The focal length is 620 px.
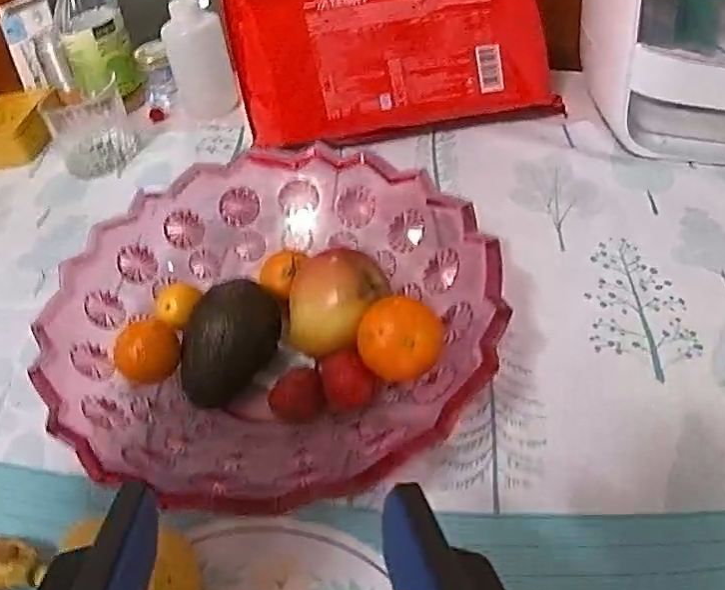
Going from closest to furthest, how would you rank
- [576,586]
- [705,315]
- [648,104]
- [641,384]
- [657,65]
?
[576,586] < [641,384] < [705,315] < [657,65] < [648,104]

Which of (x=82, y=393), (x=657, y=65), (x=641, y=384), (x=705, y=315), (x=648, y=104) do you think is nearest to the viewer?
(x=82, y=393)

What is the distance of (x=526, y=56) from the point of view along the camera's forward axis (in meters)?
0.516

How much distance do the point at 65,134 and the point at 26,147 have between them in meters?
0.106

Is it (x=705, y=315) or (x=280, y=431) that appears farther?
(x=705, y=315)

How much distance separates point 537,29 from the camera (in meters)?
0.513

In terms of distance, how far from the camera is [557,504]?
309 mm

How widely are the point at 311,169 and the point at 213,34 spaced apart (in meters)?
0.239

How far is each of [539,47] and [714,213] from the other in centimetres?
21.4

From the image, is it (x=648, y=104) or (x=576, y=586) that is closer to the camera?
(x=576, y=586)

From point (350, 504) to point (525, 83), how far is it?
0.404 m

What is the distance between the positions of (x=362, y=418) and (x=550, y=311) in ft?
0.522

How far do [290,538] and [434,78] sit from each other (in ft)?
1.286

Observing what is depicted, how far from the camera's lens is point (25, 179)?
1.884 feet

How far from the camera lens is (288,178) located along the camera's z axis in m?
0.432

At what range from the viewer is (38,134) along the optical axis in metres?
0.603

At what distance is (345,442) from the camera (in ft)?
1.024

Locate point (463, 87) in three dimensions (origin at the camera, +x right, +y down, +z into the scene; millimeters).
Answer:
(94, -184, 517)

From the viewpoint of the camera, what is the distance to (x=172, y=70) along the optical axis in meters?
0.583

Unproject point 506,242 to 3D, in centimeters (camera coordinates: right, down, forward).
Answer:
(10.9, -4.0, 45.0)

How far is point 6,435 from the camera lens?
355 mm

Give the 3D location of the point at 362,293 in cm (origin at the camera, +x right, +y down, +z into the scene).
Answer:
(0.0, -0.1, 34.0)

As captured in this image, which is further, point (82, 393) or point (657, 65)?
point (657, 65)
